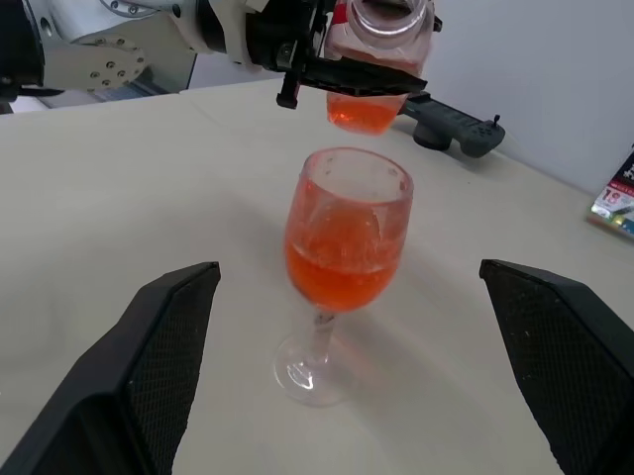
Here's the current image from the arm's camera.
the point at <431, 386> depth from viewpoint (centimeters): 30
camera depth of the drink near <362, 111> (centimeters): 26
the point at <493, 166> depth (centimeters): 63
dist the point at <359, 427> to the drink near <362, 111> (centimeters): 22
